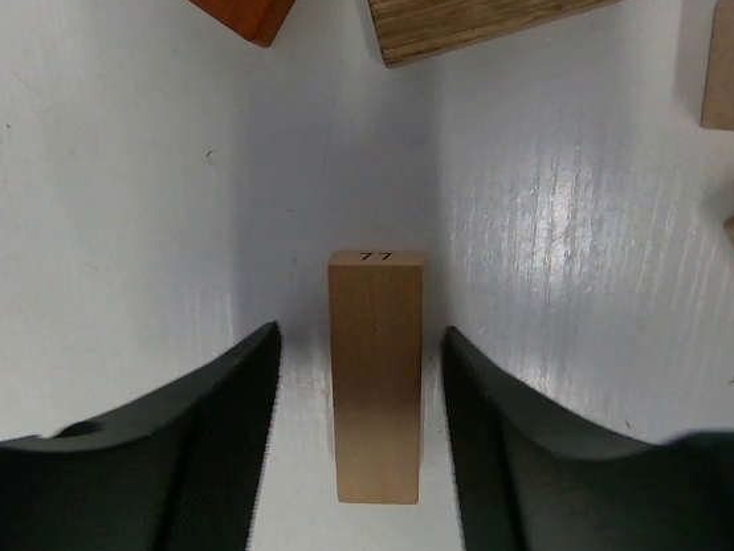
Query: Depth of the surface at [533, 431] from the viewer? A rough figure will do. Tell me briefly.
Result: Roughly 8 cm.
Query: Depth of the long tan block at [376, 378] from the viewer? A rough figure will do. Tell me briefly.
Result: Roughly 14 cm.
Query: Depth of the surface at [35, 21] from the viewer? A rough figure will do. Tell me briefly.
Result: Roughly 13 cm.
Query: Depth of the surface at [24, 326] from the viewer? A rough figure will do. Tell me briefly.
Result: Roughly 16 cm.
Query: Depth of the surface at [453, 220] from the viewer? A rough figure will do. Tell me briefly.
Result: Roughly 14 cm.
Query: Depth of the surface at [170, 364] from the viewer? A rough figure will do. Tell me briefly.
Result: Roughly 16 cm.
